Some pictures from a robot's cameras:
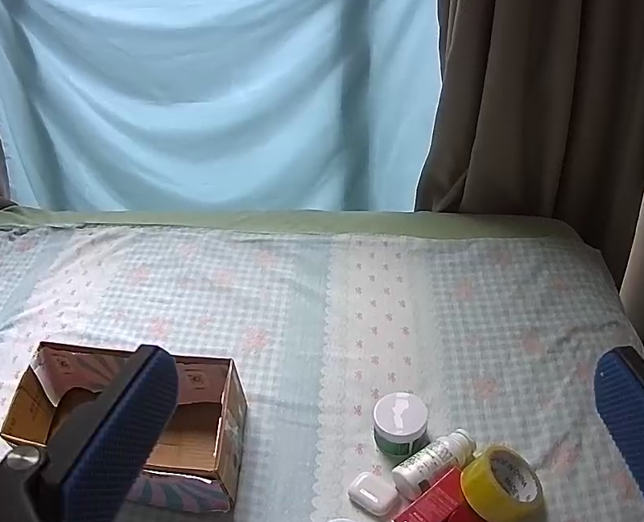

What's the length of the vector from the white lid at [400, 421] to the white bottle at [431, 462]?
About 0.065 metres apart.

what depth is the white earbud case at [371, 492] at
The white earbud case at [371, 492] sits about 0.548 metres away.

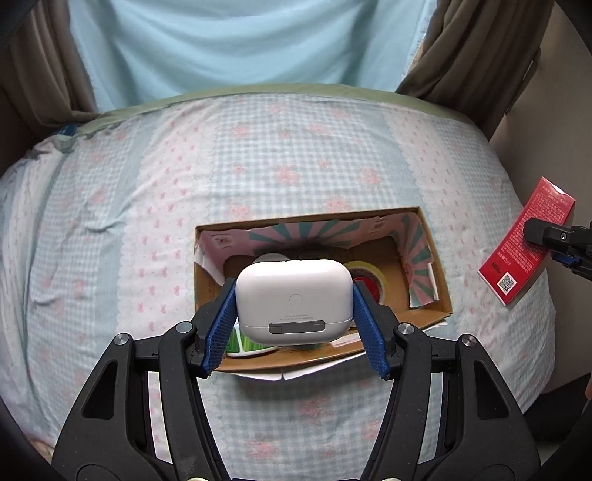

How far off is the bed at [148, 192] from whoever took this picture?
That's 0.398 metres.

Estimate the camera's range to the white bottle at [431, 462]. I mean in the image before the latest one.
The camera is 0.544 metres from the white bottle at [431, 462].

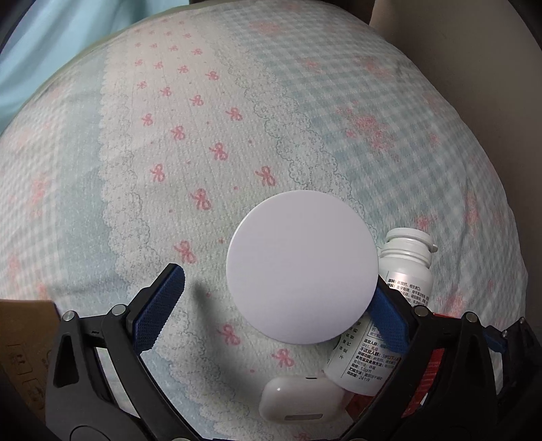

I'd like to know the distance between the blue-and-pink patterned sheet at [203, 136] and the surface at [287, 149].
They're about 0.069 metres apart.

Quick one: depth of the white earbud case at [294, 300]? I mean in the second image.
Roughly 0.100 metres from the viewpoint.

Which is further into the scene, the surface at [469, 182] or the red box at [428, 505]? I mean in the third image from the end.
The surface at [469, 182] is deeper.

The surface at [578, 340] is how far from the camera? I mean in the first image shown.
It's 0.696 metres away.

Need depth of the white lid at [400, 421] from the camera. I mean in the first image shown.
I'd say 0.581 metres.

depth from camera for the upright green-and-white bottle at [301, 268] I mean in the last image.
The upright green-and-white bottle at [301, 268] sits about 0.081 metres away.

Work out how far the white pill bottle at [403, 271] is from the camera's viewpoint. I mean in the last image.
0.102 metres or so.

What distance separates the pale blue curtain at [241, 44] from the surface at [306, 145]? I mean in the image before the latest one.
Close to 0.548 metres.

